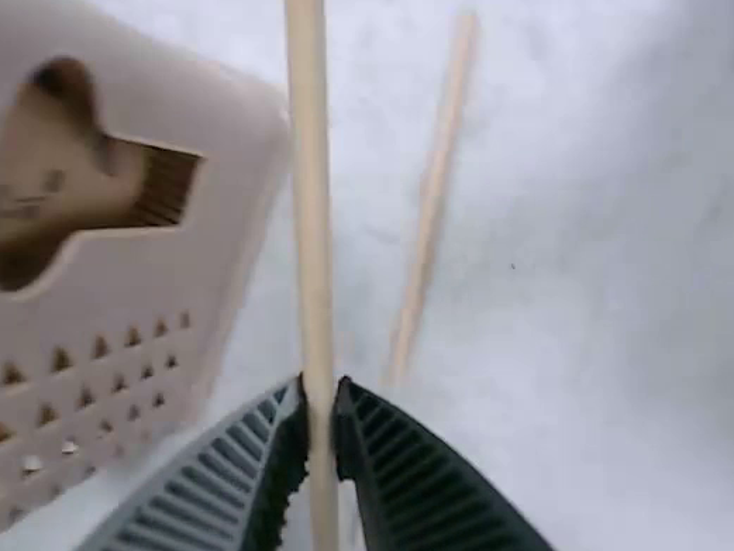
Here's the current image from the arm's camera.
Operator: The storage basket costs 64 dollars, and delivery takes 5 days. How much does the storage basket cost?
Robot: The storage basket costs 64 dollars.
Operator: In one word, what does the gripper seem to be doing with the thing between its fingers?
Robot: Holding
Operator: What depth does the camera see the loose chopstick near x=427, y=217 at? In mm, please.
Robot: From the lens, the loose chopstick near x=427, y=217 is about 215 mm away.
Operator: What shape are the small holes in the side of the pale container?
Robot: Many of the small holes look triangular.
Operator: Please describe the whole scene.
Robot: A gripper with dark, ridged fingers holds a thin, pale wooden stick above a whitish surface. Another similar stick lies on the surface nearby. On the left is part of a pale pinkish-beige container with a large shaped cutout and rows of small holes.
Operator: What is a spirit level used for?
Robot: A spirit level is used to check whether a surface is perfectly horizontal or vertical.
